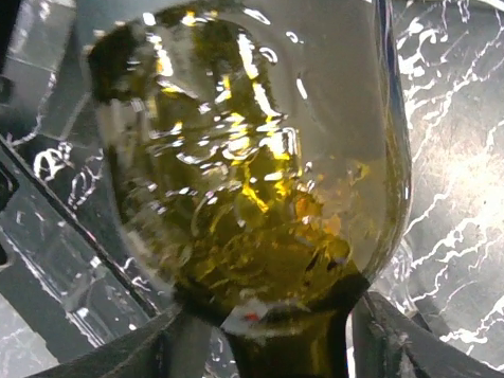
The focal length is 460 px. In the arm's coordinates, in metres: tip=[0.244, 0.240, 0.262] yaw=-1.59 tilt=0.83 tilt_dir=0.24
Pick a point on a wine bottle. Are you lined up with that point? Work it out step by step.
Wine bottle: at (245, 86)
Going straight down, the gripper lands at: (282, 299)
Offset right in the image ≈ 0.010 m (measured in the arm's xy plane; from this camera angle, the point appears left of the landing spot)
Offset up in the image ≈ 0.053 m
Image right, in the arm's axes = (cos(yaw), sin(yaw)) = (cos(-1.59), sin(-1.59)) = (-0.019, -1.000)
Image up, in the arm's axes = (-sin(yaw), cos(yaw)) = (1.000, -0.019)
Move = offset right * image right + offset up * image up = 0.010 * (-0.019, -1.000) + 0.053 * (1.000, -0.019) = (0.053, -0.011) m
Goal = tip + move = (0.244, 0.240) + (0.053, -0.011) = (0.297, 0.229) m
Distance to move = sqrt(0.053^2 + (-0.011)^2) = 0.054 m
Lined up (within 0.02 m)? 0.054 >= 0.02, so no
